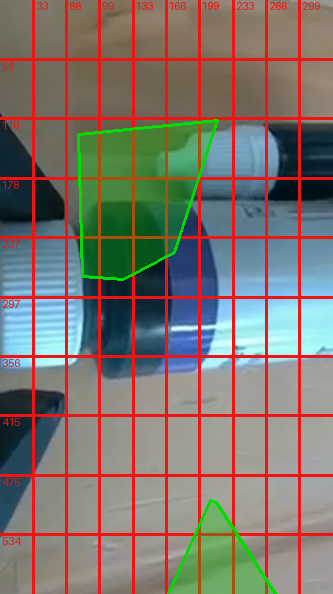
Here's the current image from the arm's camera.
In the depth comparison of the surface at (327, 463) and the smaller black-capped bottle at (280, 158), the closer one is the smaller black-capped bottle at (280, 158).
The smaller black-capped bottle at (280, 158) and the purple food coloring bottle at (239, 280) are 1.4 in apart.
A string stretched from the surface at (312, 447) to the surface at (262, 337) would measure 2.4 in.
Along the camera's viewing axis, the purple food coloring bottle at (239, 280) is 3.9 in out.
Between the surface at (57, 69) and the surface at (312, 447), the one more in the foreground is the surface at (57, 69).
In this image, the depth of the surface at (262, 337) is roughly 4.1 in.
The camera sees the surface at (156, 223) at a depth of 3.8 in.
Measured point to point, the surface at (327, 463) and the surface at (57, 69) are 4.9 in apart.
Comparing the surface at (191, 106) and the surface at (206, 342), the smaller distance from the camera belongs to the surface at (206, 342).
